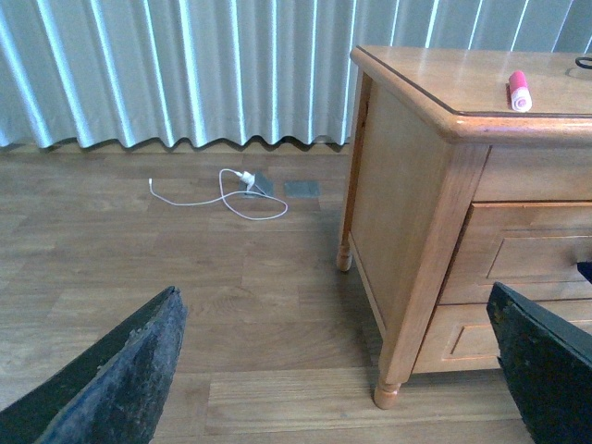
vertical gripper-frame offset to the pink marker located at (519, 87)? [cm] Just the number. Positive means down.
Answer:
-0.6
Is the drawer located at (527, 247) leftwards compared to the claw? (yes/no)
Answer:
No
lateral delta fingertips to the pink marker located at (519, 87)
[cm] Just the number. Use signs: + is right.
Answer:
21.2
For this image, determine the depth of the drawer located at (527, 247). [cm] Just the number.
Answer:
42.3
